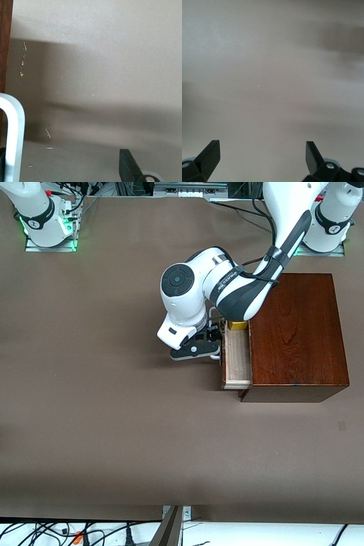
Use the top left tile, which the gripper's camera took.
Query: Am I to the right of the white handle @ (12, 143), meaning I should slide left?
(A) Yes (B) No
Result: A
